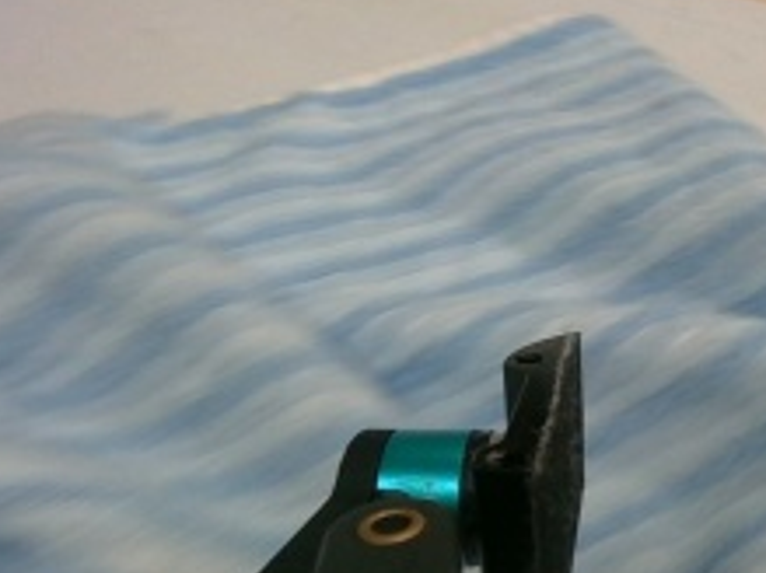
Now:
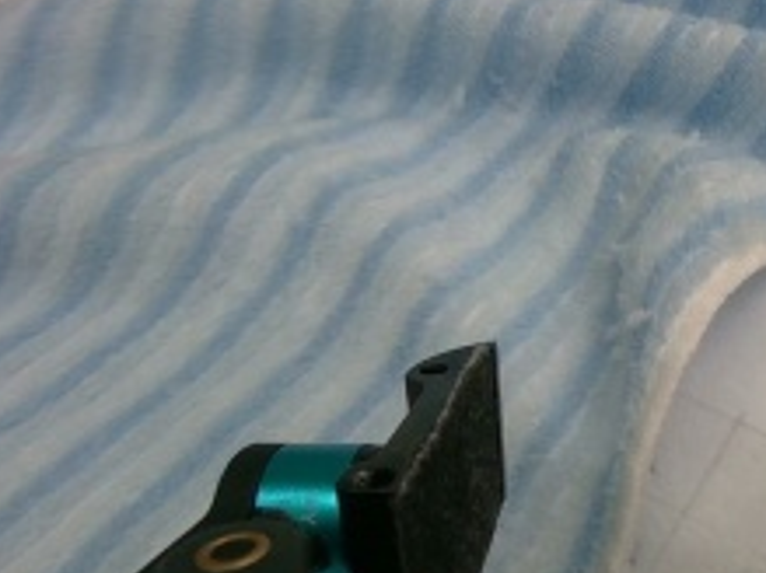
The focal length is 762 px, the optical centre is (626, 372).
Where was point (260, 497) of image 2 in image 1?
on the gripper
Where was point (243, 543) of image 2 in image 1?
on the gripper
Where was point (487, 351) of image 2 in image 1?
on the gripper
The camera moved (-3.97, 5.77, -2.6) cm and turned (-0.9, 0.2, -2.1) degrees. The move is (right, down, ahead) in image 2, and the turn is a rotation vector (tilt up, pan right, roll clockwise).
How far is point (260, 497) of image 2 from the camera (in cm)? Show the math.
In image 1: it moves with the camera, so can't triangulate
Depth ≈ 7.5 cm
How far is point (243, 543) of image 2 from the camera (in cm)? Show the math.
In image 1: it moves with the camera, so can't triangulate
Depth ≈ 6.5 cm
